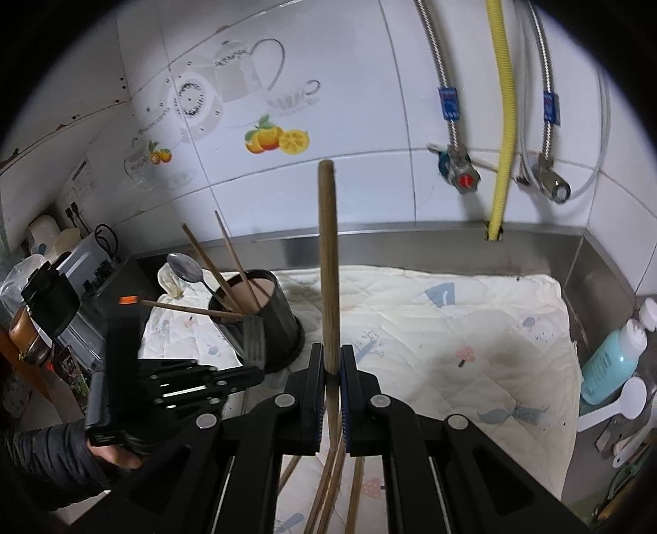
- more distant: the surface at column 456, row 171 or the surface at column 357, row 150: surface at column 357, row 150
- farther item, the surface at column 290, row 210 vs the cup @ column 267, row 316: surface at column 290, row 210
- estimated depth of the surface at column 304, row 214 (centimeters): 39.2
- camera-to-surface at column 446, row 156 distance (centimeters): 26.8
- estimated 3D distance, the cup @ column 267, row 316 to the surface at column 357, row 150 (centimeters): 24.7
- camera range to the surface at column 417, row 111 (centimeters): 24.9
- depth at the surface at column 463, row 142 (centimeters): 25.6
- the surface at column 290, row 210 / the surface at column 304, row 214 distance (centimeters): 2.6
